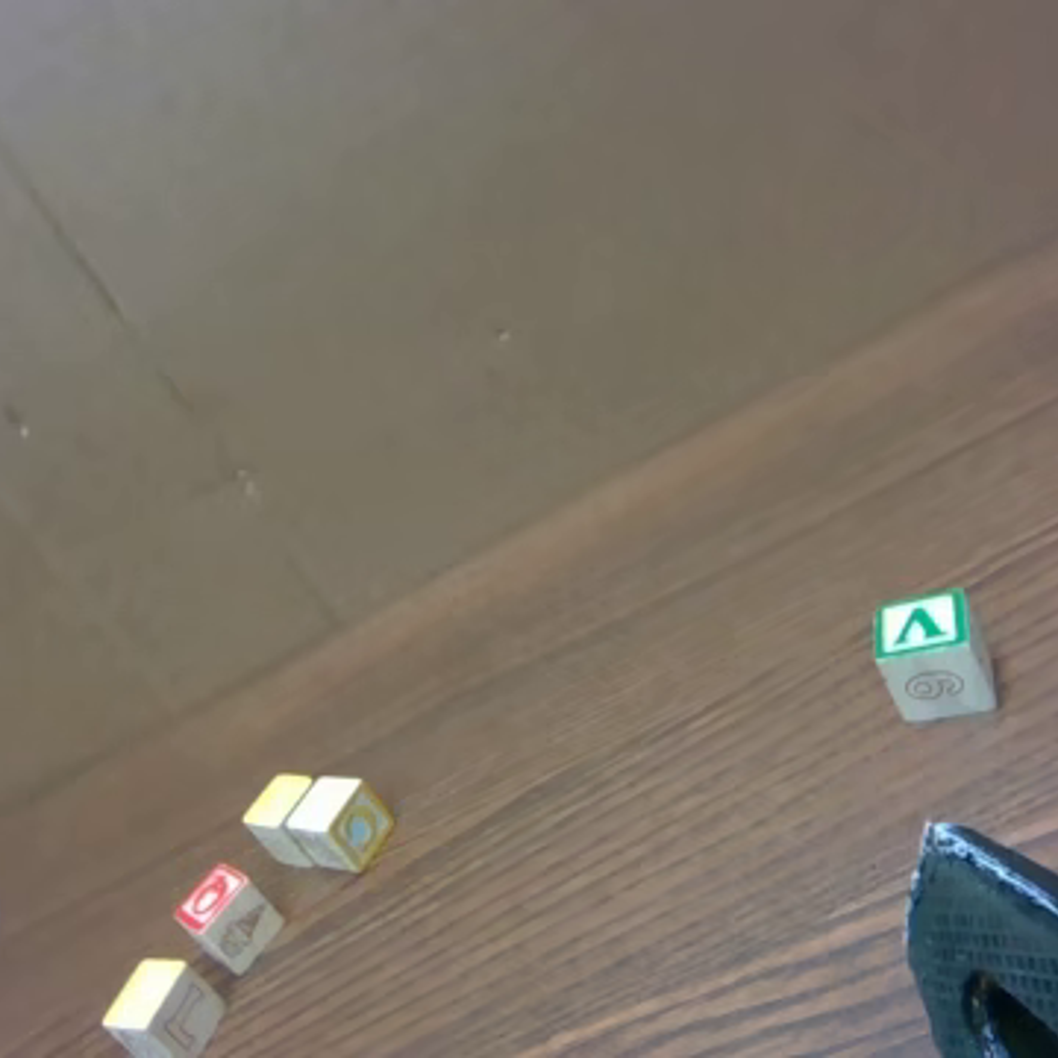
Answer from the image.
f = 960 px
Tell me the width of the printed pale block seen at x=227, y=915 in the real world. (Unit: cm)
3.9
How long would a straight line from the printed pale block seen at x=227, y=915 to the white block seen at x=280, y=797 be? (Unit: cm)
6.2
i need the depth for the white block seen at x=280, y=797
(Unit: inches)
18.1
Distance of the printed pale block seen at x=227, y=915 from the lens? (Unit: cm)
41.2
